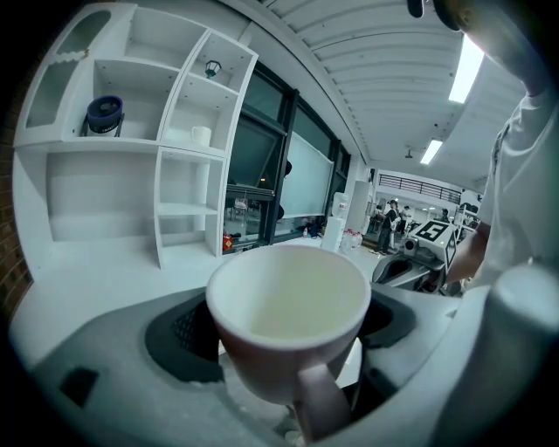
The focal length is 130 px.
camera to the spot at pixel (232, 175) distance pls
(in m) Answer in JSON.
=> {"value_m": 1.3}
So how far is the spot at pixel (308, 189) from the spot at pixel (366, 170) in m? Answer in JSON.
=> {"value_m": 3.3}
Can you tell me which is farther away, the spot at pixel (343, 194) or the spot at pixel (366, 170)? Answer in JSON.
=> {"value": "spot at pixel (366, 170)"}
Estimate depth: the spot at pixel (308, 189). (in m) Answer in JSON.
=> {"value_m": 2.3}
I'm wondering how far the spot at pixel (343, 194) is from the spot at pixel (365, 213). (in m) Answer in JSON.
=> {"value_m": 1.6}
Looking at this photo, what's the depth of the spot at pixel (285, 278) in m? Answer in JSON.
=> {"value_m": 0.1}
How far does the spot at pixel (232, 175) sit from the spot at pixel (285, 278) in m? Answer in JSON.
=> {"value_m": 1.4}
